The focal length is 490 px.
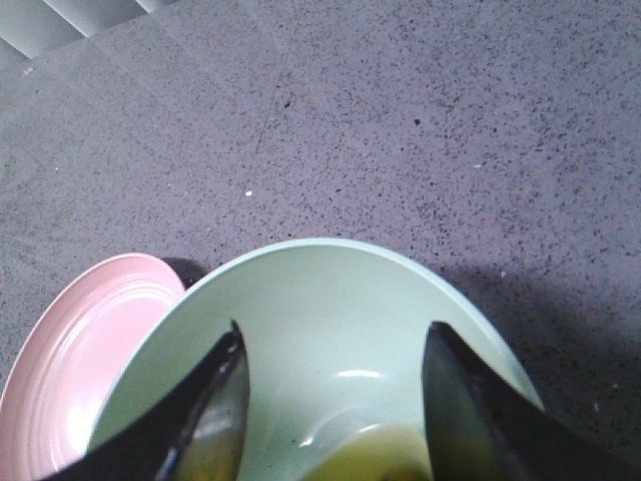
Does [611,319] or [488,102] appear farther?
[488,102]

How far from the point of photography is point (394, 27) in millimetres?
394

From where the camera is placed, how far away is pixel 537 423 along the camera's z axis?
0.243 feet

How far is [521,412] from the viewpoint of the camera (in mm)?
77

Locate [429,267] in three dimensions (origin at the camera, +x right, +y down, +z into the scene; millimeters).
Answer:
(60, 21, 281)

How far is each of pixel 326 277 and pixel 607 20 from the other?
23.9cm

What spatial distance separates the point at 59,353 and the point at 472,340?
36.3cm

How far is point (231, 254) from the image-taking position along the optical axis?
1.202 ft

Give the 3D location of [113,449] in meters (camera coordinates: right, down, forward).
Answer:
(-0.030, 0.031, 0.070)

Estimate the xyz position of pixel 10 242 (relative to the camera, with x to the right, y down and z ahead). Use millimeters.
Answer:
(-354, 13, 558)

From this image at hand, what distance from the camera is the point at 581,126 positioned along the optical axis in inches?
10.78

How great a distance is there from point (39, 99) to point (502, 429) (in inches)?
32.11

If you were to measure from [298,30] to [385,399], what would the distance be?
0.350 meters

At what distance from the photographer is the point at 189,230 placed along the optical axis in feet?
1.327

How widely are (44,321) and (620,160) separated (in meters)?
0.427

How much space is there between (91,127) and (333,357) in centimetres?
48.2

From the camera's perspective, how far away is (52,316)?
16.10 inches

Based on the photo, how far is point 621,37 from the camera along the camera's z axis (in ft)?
0.941

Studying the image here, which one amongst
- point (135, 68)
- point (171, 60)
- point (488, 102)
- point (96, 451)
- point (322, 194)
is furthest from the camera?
point (135, 68)

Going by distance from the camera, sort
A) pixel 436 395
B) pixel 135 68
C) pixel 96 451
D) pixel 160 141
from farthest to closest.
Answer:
pixel 135 68
pixel 160 141
pixel 436 395
pixel 96 451

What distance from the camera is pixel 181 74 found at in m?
0.537

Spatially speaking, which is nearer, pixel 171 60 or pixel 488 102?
pixel 488 102

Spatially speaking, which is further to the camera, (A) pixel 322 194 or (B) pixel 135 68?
(B) pixel 135 68
